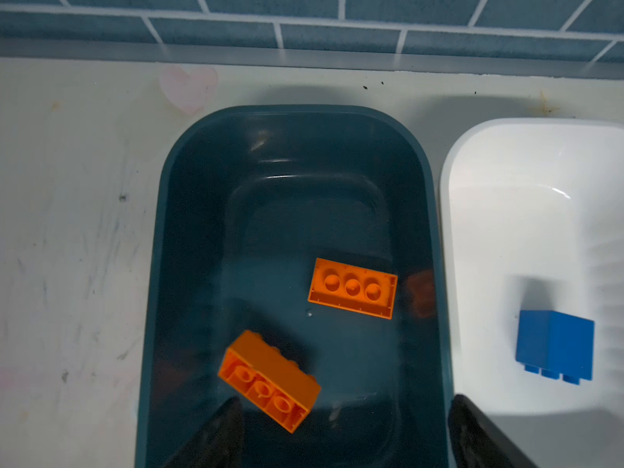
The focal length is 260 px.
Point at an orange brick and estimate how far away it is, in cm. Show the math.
Pixel: (270, 379)
Edge pixels: (228, 347), (310, 411)
Span in pixels = √((310 − 228)² + (411 − 347)²) = 104 px
True span ≈ 6.5 cm
Depth = focal length × true span ÷ span in pixels = 260 × 6.5 ÷ 104 = 16.2 cm
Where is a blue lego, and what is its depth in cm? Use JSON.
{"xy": [555, 337], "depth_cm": 18.2}
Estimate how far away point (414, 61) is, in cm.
27.2
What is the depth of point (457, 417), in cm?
8.8
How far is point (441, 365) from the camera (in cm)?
14.5
